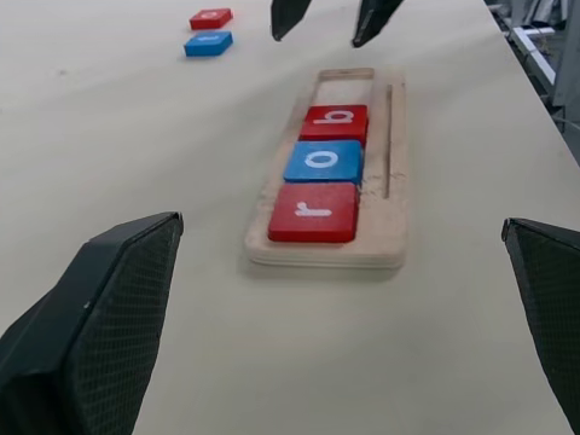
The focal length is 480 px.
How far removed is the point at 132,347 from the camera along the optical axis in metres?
0.073

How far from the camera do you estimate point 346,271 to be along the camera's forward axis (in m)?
0.165

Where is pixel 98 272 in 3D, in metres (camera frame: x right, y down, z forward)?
(-0.027, 0.008, 0.069)

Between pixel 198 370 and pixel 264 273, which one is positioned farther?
pixel 264 273

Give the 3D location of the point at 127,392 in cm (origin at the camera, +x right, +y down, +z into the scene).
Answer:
(-2.4, 2.6, 7.3)

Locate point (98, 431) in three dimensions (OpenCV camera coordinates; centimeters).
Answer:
(-2.5, 2.8, 6.4)

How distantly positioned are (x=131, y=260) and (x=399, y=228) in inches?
4.40

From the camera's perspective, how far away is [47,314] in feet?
0.206

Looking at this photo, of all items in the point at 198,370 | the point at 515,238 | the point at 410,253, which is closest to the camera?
the point at 515,238

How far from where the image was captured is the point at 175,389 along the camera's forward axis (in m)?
0.120

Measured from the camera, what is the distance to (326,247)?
0.543ft

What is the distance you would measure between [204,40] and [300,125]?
0.509 feet

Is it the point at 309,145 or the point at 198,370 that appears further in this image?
the point at 309,145

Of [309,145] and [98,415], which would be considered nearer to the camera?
[98,415]

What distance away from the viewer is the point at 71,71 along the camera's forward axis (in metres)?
0.381

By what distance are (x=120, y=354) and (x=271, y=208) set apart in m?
0.119

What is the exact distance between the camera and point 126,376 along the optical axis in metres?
0.072

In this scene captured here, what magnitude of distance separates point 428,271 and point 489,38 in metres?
0.199

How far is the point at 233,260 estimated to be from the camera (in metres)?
0.178

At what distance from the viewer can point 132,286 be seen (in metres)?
0.074

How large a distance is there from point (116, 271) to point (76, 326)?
0.036 ft

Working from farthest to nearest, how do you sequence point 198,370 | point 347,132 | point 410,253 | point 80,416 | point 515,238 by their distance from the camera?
point 347,132 → point 410,253 → point 198,370 → point 515,238 → point 80,416

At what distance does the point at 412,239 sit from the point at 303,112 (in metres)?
0.107
